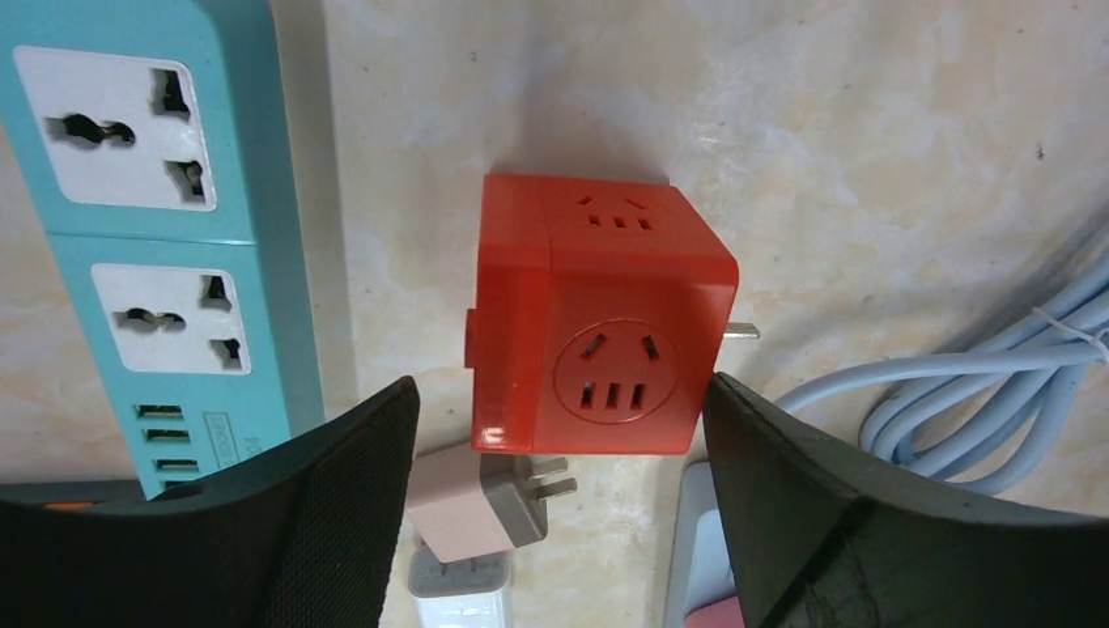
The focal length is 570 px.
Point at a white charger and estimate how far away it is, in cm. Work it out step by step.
Location: (459, 589)
Edges: (408, 586), (509, 586)
Span in the image = 509 - 408 = 101 px
Physical span ≈ 4.2 cm
Depth = focal length * physical span / span in the image = 570 * 4.2 / 101 = 23.7 cm
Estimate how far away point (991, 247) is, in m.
0.198
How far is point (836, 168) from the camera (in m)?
0.177
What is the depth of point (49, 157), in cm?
12.6
